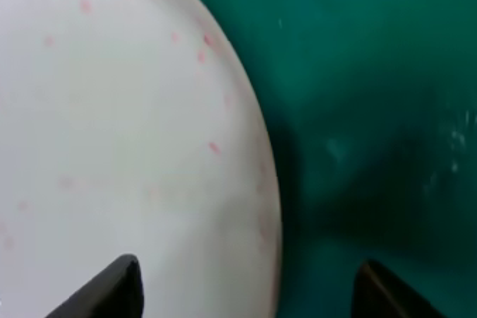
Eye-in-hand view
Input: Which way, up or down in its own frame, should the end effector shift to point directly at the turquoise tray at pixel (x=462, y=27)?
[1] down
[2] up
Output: 2
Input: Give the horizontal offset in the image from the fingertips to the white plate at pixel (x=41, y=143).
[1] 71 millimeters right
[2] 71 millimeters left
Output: 2
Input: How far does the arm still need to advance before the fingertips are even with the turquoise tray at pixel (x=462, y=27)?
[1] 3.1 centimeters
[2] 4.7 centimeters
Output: 2
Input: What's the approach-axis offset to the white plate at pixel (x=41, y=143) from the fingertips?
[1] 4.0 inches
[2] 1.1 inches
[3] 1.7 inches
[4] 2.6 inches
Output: 4
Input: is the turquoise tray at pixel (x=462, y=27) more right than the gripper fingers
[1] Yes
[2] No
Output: 1
